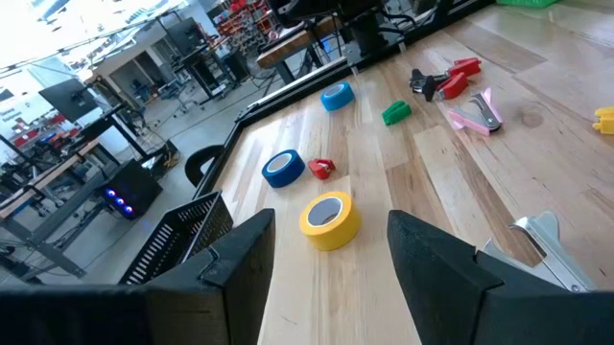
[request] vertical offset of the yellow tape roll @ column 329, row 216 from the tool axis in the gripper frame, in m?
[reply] Move 0.093 meters down.
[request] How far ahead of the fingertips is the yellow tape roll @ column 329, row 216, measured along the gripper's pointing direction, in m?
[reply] About 0.191 meters along the axis.
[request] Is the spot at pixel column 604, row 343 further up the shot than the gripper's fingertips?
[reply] No.
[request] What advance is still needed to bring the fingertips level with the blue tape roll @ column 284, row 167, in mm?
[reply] Estimated 328 millimeters.
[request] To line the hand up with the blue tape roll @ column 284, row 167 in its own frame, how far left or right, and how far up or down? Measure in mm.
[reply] It's 47 millimeters left and 86 millimeters down.
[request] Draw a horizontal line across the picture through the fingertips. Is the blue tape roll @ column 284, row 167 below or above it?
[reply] The blue tape roll @ column 284, row 167 appears above the fingertips in the picture.
